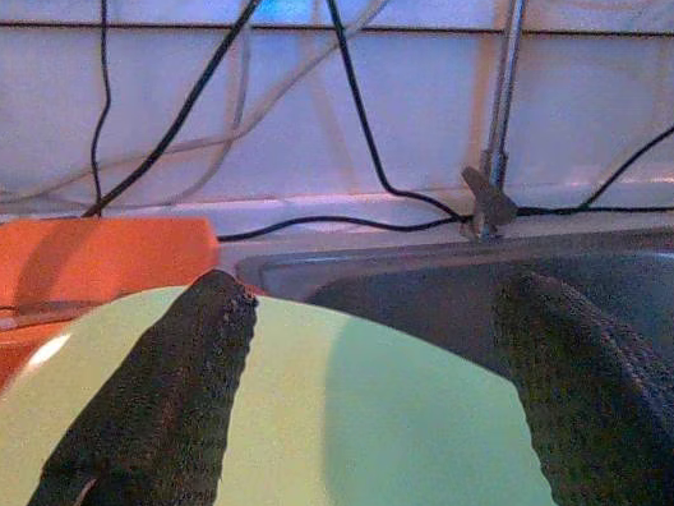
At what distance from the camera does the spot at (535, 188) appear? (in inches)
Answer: ~23.7 inches
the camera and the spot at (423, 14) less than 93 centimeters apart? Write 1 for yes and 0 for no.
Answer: 1
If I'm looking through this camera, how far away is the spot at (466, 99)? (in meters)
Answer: ~0.535 meters
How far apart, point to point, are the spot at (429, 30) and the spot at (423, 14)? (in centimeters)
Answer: ~2.1 centimeters
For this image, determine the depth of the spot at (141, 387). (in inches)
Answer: ~2.6 inches
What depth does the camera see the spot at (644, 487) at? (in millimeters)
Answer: ~60 millimeters
